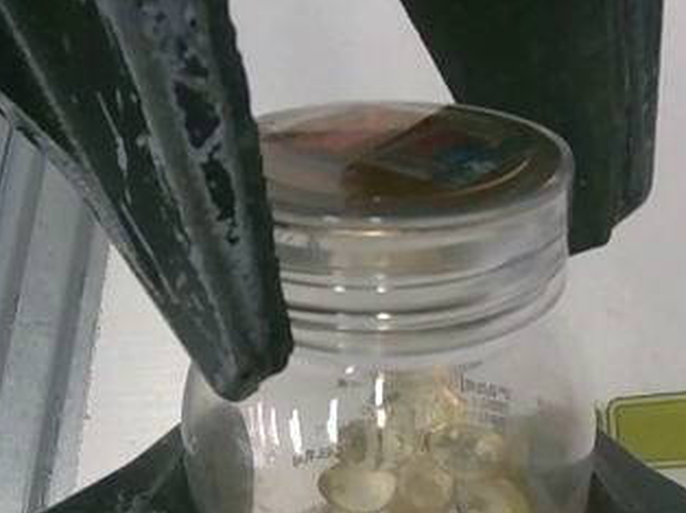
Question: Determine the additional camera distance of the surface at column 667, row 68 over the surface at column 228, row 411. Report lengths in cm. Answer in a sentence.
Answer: The distance from the camera to the surface at column 667, row 68 minus the distance to the surface at column 228, row 411 comes out to 31.9 cm.

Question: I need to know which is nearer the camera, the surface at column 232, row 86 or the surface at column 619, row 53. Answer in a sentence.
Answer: In the comparison between the surface at column 232, row 86 and the surface at column 619, row 53, the closer to the camera is the surface at column 232, row 86.

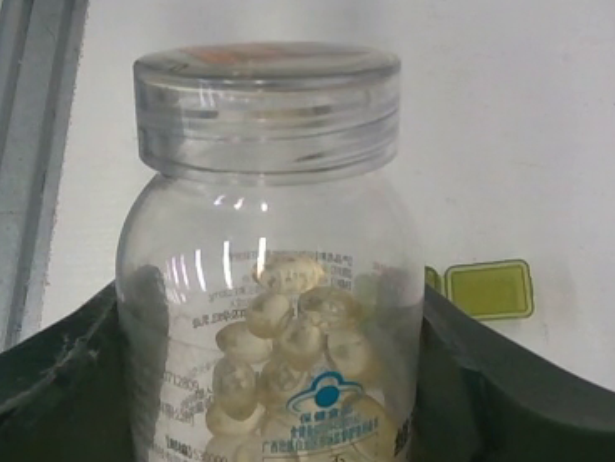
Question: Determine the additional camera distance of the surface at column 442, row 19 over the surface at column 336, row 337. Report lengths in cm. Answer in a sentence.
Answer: The distance from the camera to the surface at column 442, row 19 minus the distance to the surface at column 336, row 337 comes out to 32.2 cm.

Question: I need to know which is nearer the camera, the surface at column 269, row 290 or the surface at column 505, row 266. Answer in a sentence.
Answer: In the comparison between the surface at column 269, row 290 and the surface at column 505, row 266, the closer to the camera is the surface at column 269, row 290.

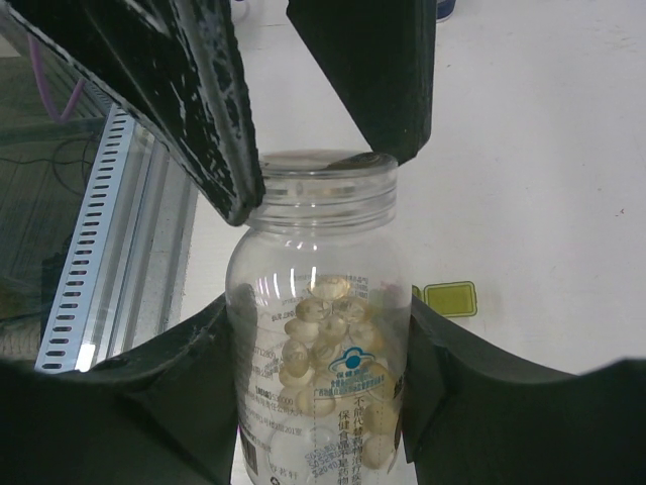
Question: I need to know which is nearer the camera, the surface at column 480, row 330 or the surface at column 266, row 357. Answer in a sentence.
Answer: In the comparison between the surface at column 480, row 330 and the surface at column 266, row 357, the closer to the camera is the surface at column 266, row 357.

